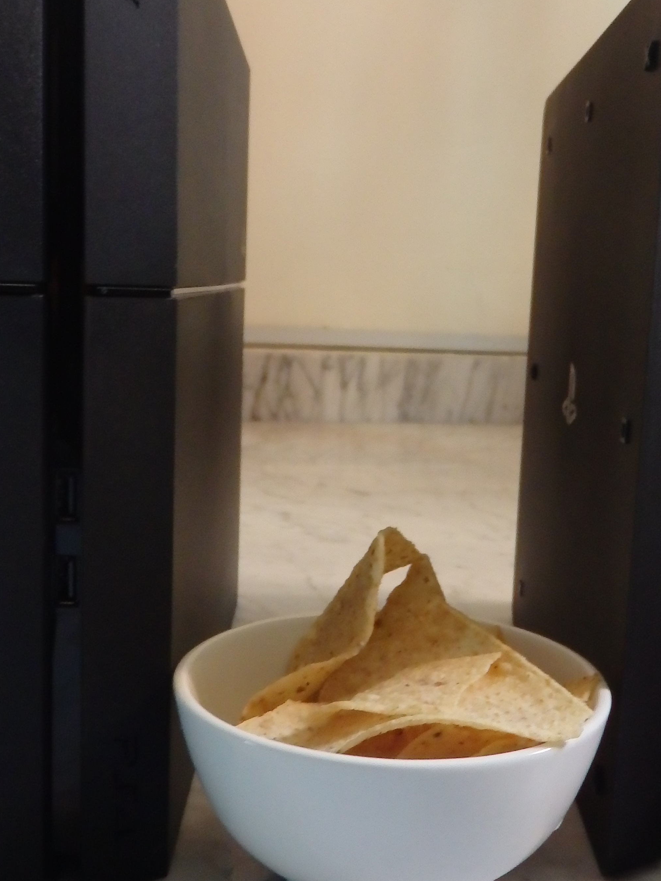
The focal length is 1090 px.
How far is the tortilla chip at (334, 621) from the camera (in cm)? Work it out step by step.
Endpoints: (391, 527), (244, 720)
Physical size ≈ 7.2 cm
Size in pixels = √((391 - 244)² + (720 - 527)²) = 243 px
Distance = focal length × physical size / size in pixels = 1090 × 7.2 / 243 = 32.3 cm
